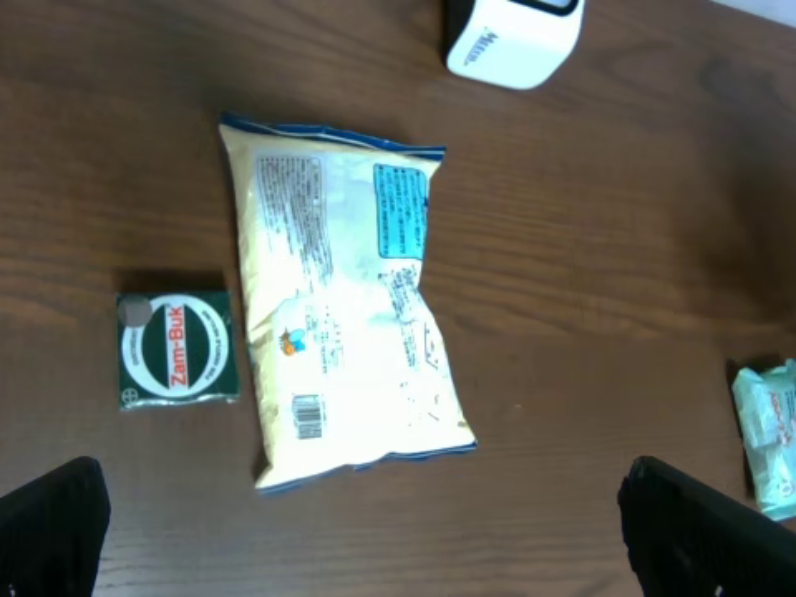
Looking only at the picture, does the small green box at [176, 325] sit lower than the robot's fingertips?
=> No.
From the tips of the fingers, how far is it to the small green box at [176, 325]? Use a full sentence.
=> Measured from the fingertips, the small green box at [176, 325] is 22.4 cm away.
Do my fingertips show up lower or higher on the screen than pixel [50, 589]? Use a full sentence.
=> In the picture, the fingertips appear higher than pixel [50, 589].
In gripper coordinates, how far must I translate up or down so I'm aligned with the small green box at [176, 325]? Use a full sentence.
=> The up/down offset of the small green box at [176, 325] from the tool axis, in the gripper frame, is 7.1 cm down.
